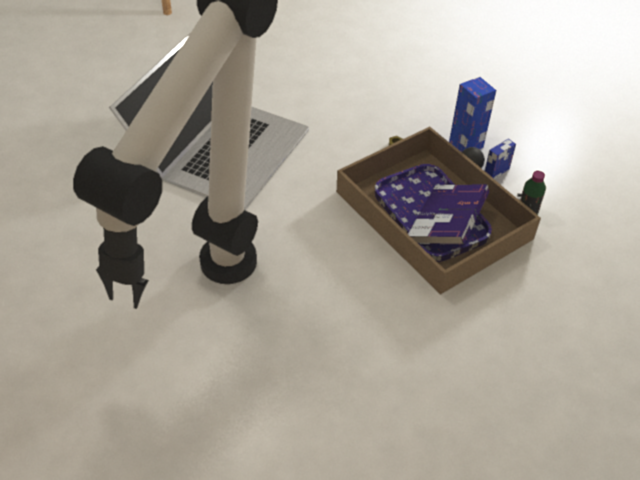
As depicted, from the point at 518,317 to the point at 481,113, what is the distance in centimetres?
56.1

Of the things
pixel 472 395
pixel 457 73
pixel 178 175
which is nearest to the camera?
pixel 472 395

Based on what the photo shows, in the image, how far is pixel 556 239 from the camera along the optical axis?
1936 millimetres

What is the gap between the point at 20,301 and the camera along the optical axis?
5.829 feet

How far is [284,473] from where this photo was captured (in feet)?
4.982

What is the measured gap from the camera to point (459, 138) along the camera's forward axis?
2.117 meters

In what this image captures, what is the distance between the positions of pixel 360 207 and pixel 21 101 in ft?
3.363

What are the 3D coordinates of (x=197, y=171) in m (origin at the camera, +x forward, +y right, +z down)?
(2.049, -0.313, -0.175)

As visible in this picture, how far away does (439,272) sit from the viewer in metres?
1.775

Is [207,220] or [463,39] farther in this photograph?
[463,39]

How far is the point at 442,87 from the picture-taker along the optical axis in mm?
2327

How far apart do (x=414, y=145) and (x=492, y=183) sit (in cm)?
24.4

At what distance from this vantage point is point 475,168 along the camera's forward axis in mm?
1995

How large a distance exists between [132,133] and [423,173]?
3.071 feet

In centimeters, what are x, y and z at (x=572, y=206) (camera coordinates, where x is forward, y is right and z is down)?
(201.2, 63.4, -8.4)

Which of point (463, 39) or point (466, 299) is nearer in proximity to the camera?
point (466, 299)

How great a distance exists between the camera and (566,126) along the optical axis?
2221 millimetres
